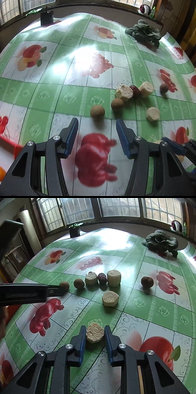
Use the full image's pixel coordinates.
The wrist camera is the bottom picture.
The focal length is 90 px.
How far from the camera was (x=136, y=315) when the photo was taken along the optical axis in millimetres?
136

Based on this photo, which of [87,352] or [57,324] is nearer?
[87,352]

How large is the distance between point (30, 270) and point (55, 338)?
0.359 metres

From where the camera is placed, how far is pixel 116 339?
87mm

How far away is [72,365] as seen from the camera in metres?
0.059

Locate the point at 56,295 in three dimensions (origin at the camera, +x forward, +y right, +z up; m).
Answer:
(0.141, -0.068, 0.003)

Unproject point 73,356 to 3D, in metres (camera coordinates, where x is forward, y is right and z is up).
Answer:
(0.065, -0.021, -0.051)

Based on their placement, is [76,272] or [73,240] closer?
[76,272]

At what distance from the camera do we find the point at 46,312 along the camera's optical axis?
0.164 meters

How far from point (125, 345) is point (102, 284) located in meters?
0.140

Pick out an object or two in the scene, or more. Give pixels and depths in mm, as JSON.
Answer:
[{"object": "lone brown fruit", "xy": [147, 281], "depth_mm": 159}, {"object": "pale round fruit slice", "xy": [95, 334], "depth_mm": 108}]

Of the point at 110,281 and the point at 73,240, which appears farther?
the point at 73,240

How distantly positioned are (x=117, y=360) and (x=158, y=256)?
1.212ft

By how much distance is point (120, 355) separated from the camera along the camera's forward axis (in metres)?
0.067

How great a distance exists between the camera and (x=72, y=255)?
0.334m

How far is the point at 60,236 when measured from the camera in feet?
4.365

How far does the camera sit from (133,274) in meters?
0.209

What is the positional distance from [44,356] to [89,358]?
6.4cm
